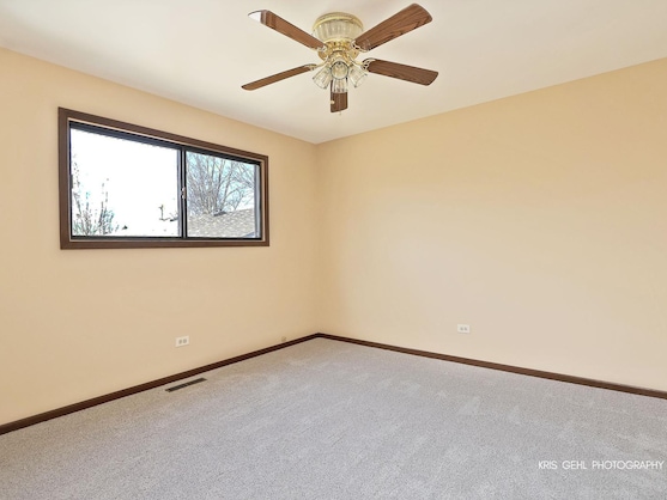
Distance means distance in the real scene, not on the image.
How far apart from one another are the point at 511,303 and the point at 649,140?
5.59 ft

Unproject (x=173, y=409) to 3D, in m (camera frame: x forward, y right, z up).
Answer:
(2.69, -1.23, -1.22)

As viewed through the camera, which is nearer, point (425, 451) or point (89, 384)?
point (425, 451)

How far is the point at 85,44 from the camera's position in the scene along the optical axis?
7.94 feet

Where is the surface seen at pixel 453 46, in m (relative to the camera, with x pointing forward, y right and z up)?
(2.42, 0.84, 1.44)

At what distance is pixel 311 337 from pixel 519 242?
2.85m

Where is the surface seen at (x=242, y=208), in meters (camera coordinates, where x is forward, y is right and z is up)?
(4.09, -1.06, 0.49)

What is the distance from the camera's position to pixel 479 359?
11.5ft

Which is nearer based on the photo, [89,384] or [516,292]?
[89,384]

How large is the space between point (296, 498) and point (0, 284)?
2.40 m

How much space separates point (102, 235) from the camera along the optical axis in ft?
9.68

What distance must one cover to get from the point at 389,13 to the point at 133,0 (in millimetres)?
1477

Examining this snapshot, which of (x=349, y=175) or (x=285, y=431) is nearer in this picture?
(x=285, y=431)

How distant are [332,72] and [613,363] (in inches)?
126

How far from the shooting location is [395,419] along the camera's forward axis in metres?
2.46

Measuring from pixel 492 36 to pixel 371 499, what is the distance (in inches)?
113

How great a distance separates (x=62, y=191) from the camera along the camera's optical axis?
2.67 metres

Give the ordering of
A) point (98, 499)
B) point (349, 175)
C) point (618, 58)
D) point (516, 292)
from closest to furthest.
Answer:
1. point (98, 499)
2. point (618, 58)
3. point (516, 292)
4. point (349, 175)

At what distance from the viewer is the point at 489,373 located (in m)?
3.30

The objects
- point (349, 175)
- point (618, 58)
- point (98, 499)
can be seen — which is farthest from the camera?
point (349, 175)

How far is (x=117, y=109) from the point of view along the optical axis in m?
2.98

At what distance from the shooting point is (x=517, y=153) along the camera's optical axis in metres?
3.27

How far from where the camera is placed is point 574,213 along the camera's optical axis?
2991mm
